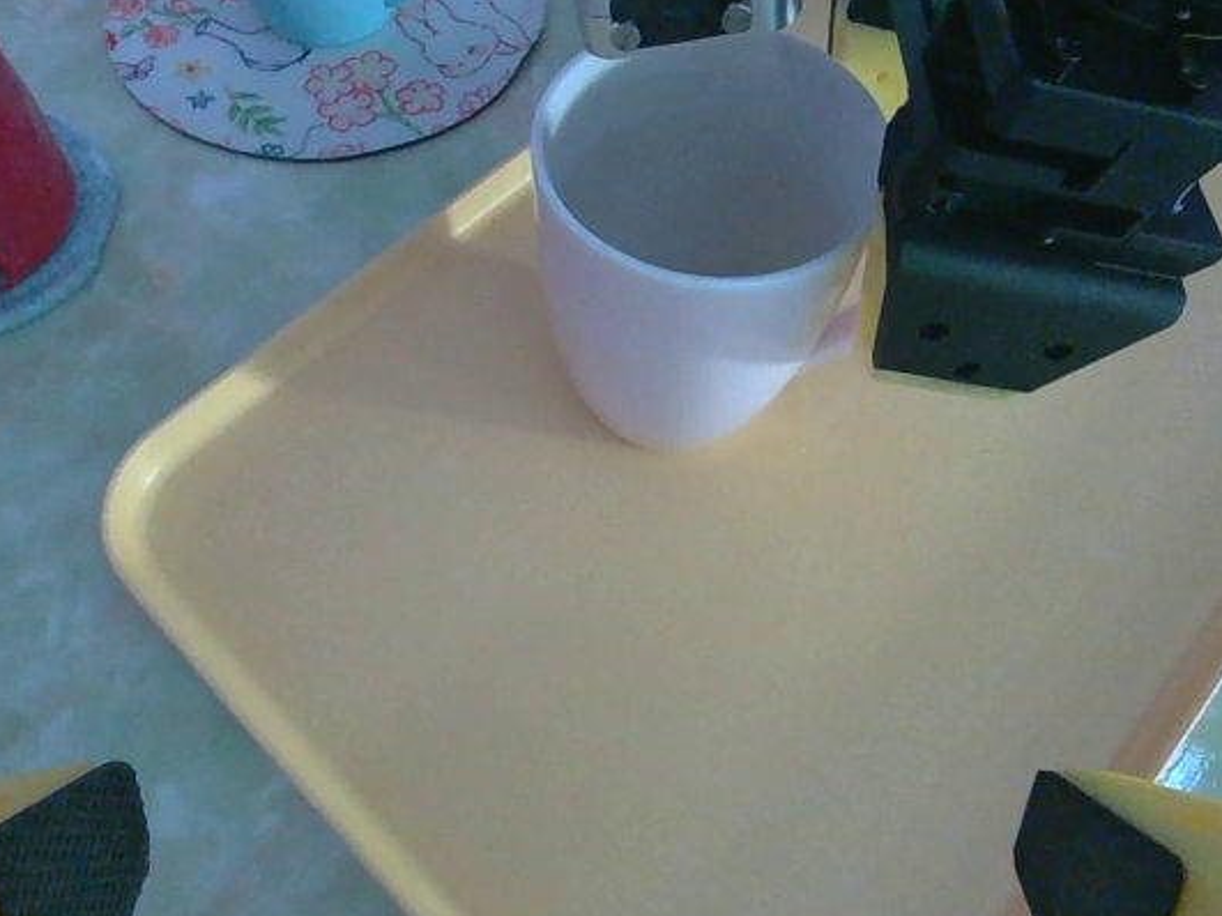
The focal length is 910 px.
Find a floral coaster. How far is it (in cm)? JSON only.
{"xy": [194, 54], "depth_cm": 36.2}
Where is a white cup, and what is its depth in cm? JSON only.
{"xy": [707, 169], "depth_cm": 24.8}
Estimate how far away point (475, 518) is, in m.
0.272
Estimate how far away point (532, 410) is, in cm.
28.8
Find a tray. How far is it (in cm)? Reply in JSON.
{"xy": [686, 733], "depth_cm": 24.4}
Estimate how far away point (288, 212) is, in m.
0.328
